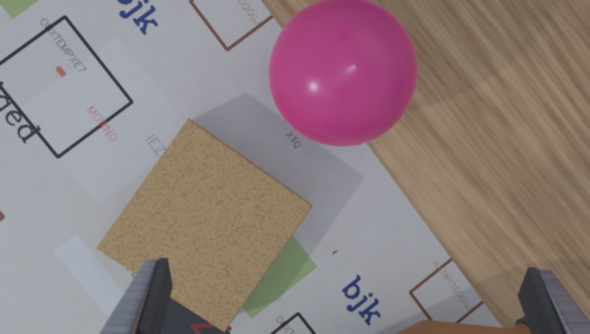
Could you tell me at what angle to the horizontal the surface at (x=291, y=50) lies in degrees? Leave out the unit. 50
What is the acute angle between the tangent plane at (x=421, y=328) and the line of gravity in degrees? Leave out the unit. 1
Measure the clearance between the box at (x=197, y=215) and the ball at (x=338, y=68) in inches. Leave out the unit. 1.0
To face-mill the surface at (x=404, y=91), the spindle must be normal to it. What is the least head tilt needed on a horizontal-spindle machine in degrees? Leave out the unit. 42
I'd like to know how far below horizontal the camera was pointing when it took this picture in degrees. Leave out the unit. 83
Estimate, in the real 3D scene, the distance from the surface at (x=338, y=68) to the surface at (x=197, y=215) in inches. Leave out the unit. 3.8
